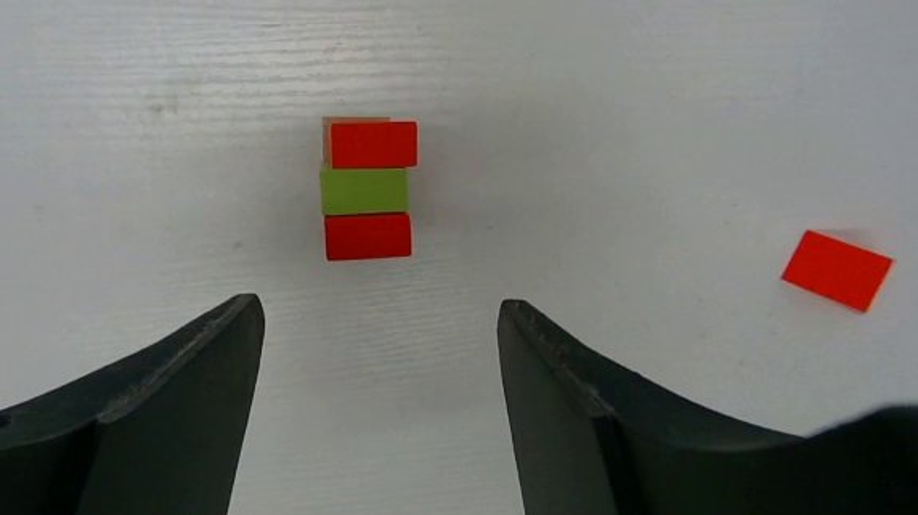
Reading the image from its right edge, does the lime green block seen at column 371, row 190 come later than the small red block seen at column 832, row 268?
Yes

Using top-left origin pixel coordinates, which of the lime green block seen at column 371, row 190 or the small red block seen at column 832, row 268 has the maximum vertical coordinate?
The small red block

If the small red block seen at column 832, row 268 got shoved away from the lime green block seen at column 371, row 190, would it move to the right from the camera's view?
Yes

